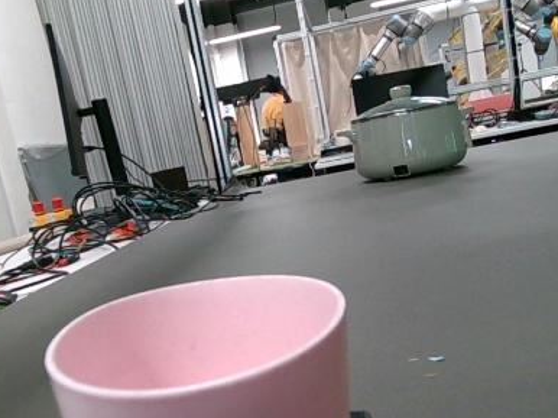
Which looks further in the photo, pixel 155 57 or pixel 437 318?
pixel 155 57

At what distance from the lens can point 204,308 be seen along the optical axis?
15.9cm

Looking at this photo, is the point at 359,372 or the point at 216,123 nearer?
the point at 359,372

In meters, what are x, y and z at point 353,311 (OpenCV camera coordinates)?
(0.051, 0.070, 0.379)

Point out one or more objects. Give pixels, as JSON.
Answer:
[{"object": "glass lid", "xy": [405, 106]}]

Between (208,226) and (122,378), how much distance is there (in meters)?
0.928

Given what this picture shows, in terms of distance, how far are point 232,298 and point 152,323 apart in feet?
0.076

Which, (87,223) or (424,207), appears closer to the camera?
(424,207)

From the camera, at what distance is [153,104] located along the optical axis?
2991 millimetres

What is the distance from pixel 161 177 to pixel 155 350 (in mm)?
1611

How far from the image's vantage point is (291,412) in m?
0.105

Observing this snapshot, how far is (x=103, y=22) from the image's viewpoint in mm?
2965

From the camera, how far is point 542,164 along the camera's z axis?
3.294ft

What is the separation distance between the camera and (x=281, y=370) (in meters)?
0.103

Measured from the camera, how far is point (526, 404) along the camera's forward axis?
8.60 inches

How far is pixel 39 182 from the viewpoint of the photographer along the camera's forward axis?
2636mm

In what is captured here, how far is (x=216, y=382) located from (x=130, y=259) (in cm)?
75.9

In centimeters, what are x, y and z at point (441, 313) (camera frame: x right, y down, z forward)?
(10.0, 6.4, 34.3)
